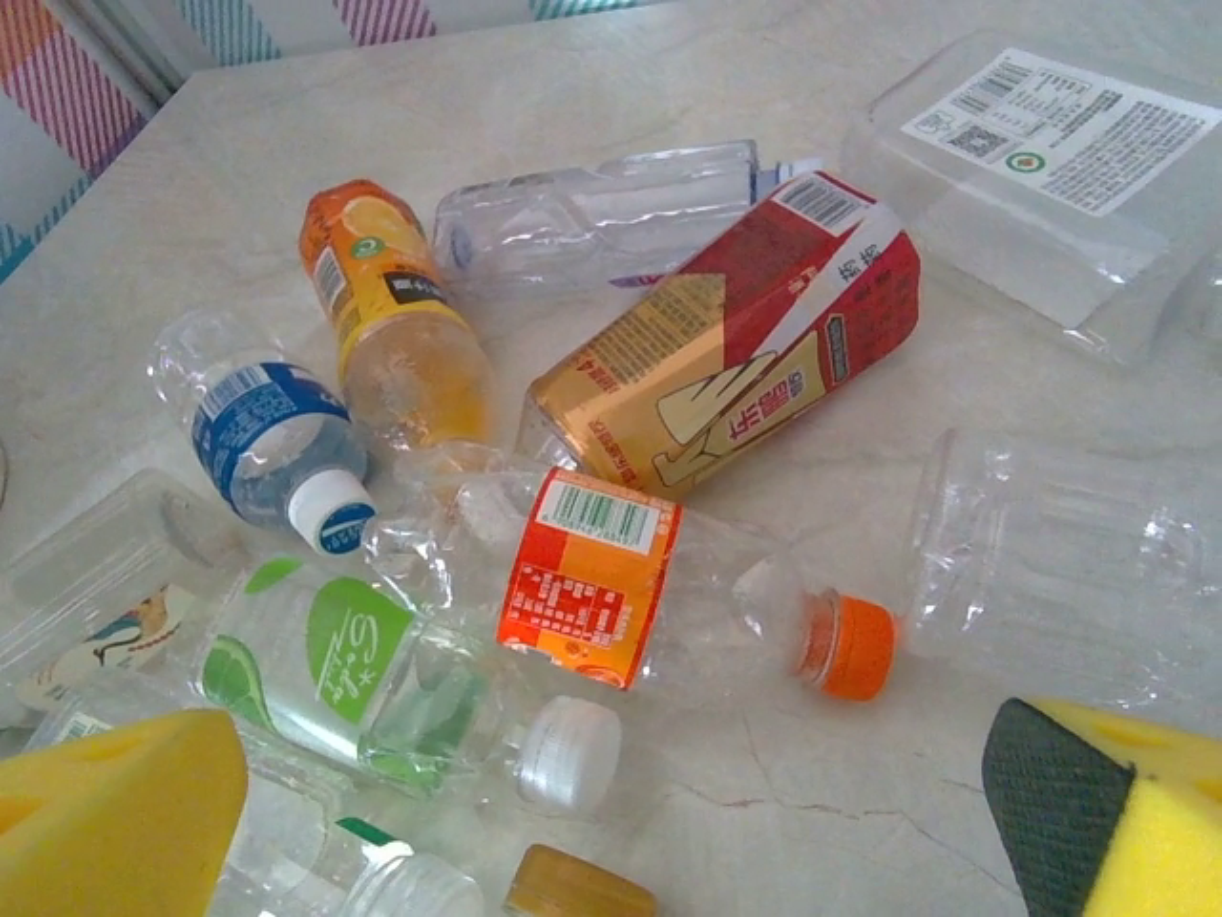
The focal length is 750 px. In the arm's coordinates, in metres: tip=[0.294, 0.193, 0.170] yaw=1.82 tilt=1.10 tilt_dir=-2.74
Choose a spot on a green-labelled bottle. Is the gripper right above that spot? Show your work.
Green-labelled bottle: at (354, 669)
Going straight down, the gripper lands at: (770, 883)
Error right in the image ≈ -0.113 m
Error up in the image ≈ 0.057 m
Image right, in the arm's axes = (cos(yaw), sin(yaw)) = (cos(1.82), sin(1.82)) = (-0.247, 0.969)
Image up, in the arm's axes = (-sin(yaw), cos(yaw)) = (-0.969, -0.247)
Move = error right × image right + error up × image up = -0.113 × (-0.247, 0.969) + 0.057 × (-0.969, -0.247) = (-0.027, -0.124) m
Goal = tip + move = (0.294, 0.193) + (-0.027, -0.124) = (0.267, 0.069) m
Distance to move = √((-0.027)² + (-0.124)²) = 0.127 m
Lined up (within 0.02 m)? 0.127 ≥ 0.02, so no
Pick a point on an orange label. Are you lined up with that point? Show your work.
Orange label: at (594, 575)
Going straight down, the gripper lands at: (770, 883)
Error right in the image ≈ -0.030 m
Error up in the image ≈ 0.069 m
Image right, in the arm's axes = (cos(yaw), sin(yaw)) = (cos(1.82), sin(1.82)) = (-0.247, 0.969)
Image up, in the arm's axes = (-sin(yaw), cos(yaw)) = (-0.969, -0.247)
Move = error right × image right + error up × image up = -0.030 × (-0.247, 0.969) + 0.069 × (-0.969, -0.247) = (-0.059, -0.046) m
Goal = tip + move = (0.294, 0.193) + (-0.059, -0.046) = (0.235, 0.147) m
Distance to move = √((-0.059)² + (-0.046)²) = 0.075 m
Lined up (within 0.02 m)? 0.075 ≥ 0.02, so no
